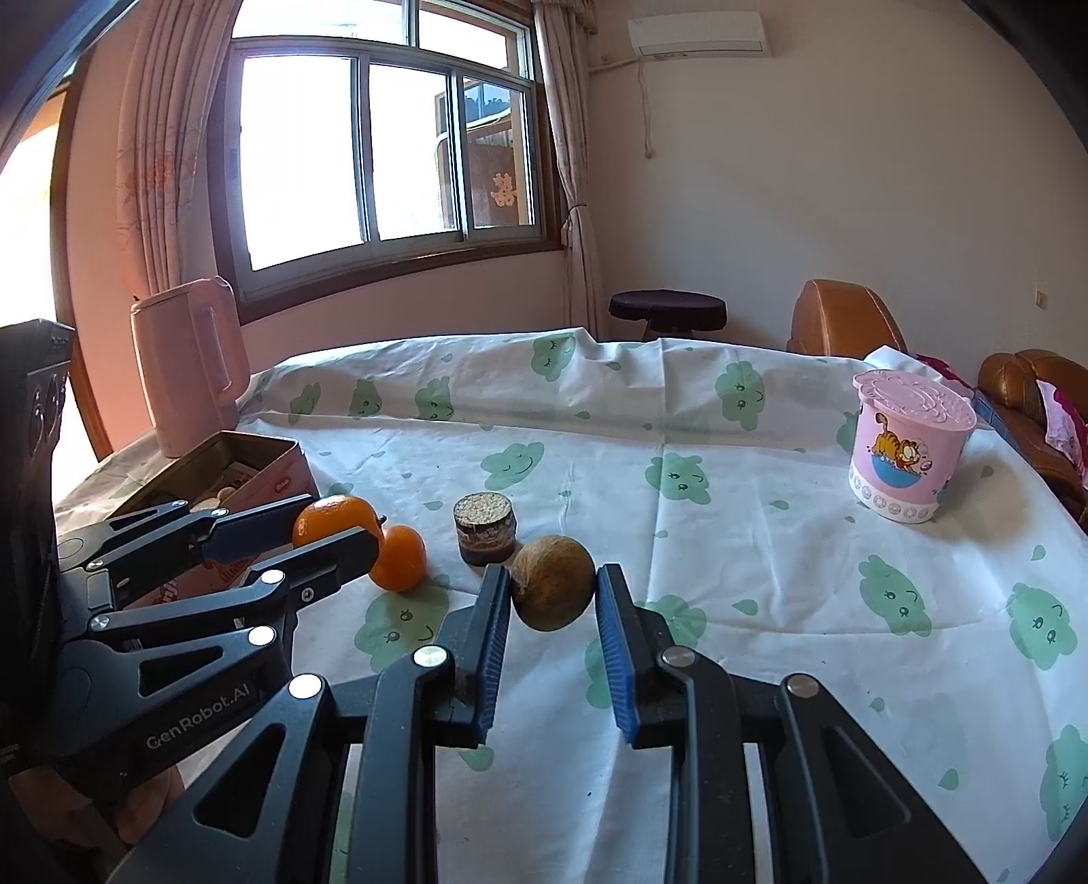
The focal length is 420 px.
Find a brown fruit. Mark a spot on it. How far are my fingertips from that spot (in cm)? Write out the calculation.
Where the fingertips would meet: pixel (552, 583), depth ≈ 12.9 cm
Brown fruit: pixel (553, 572), depth ≈ 11.3 cm
Ahead = object depth - fingertip depth = 11.3 - 12.9 = -1.6 cm
Right of the fingertips ≈ 0.0 cm
Down from the fingertips ≈ -0.8 cm
Total distance = √(ahead² + right² + down²) = √((-1.6)² + 0.0² + (-0.8)²) = 1.8 cm
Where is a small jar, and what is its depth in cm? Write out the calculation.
Pixel: (485, 523)
Edges: (456, 533), (516, 523)
Apparent span = √((516 - 456)² + (533 - 523)²) = 61 px
Actual span ≈ 3.3 cm
Depth = focal length × actual span / apparent span = 420 × 3.3 / 61 = 22.7 cm
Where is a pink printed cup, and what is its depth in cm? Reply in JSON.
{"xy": [889, 486], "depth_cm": 21.3}
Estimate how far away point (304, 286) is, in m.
1.077
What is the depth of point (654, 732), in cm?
6.4
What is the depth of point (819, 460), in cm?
28.9
